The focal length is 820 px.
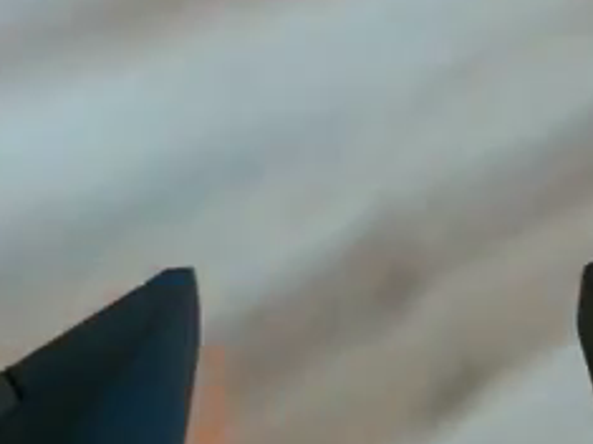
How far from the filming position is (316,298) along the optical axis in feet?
0.987

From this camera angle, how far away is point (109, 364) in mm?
78

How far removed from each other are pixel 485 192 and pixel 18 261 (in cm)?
17.5

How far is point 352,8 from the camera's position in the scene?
305mm

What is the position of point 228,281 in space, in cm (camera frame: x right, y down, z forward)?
(-2.4, 2.0, 29.1)

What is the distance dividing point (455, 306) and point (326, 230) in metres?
0.060

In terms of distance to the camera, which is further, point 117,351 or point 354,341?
point 354,341

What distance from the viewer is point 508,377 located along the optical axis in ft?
1.063

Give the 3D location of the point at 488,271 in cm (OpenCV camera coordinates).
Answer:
(7.5, 1.9, 32.2)

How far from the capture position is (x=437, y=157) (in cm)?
31.6

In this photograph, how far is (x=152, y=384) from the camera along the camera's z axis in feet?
0.285

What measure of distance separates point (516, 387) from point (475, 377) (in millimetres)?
18

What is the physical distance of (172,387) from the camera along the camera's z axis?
0.306 feet

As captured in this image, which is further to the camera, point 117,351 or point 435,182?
point 435,182

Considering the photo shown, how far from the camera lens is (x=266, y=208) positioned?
0.969 feet

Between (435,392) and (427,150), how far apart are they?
92 millimetres

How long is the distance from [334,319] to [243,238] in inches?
1.78

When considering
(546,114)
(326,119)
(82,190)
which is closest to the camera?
(82,190)

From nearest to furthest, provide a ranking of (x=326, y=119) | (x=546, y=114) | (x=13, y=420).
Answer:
(x=13, y=420), (x=326, y=119), (x=546, y=114)

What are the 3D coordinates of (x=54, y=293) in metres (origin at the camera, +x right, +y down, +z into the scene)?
(-0.080, 0.023, 0.275)

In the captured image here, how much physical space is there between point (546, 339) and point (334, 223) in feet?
0.332

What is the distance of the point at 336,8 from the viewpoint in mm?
303
